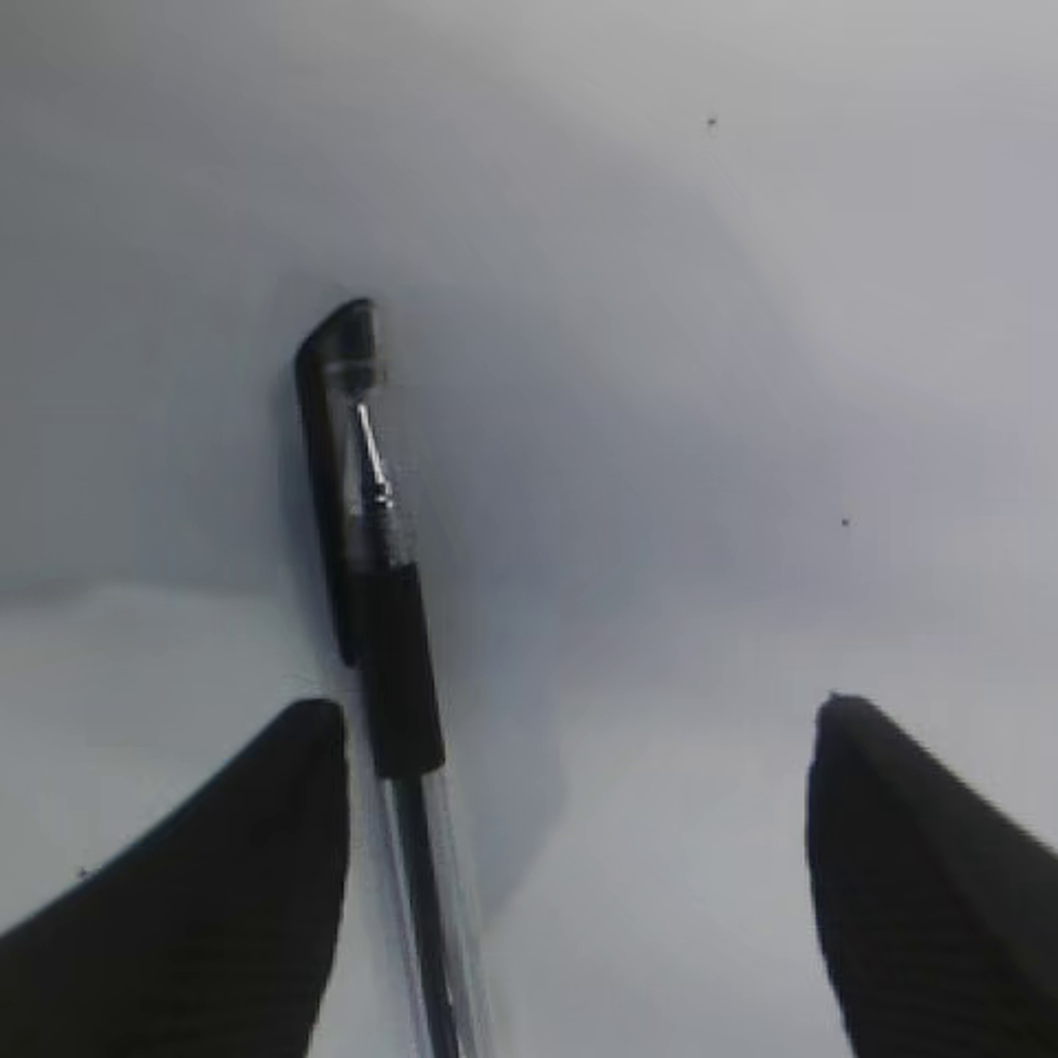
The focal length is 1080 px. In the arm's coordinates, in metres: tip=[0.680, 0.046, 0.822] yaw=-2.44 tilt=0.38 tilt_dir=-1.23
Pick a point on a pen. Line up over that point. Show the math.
Pen: pixel (386, 640)
Where the gripper would land: (536, 699)
Error right in the picture ~ -0.021 m
Error up in the picture ~ 0.010 m
Picture right, in the arm's axes = (cos(yaw), sin(yaw)) = (cos(-2.44), sin(-2.44)) = (-0.764, -0.645)
Picture up, in the arm's axes = (-sin(yaw), cos(yaw)) = (0.645, -0.764)
Move = error right * picture right + error up * picture up = -0.021 * (-0.764, -0.645) + 0.010 * (0.645, -0.764) = (0.022, 0.006) m
Goal = tip + move = (0.680, 0.046) + (0.022, 0.006) = (0.702, 0.052) m
Length of the move = sqrt(0.022**2 + 0.006**2) = 0.023 m
Lined up to begin with (within 0.02 m)? 0.023 >= 0.02, so no
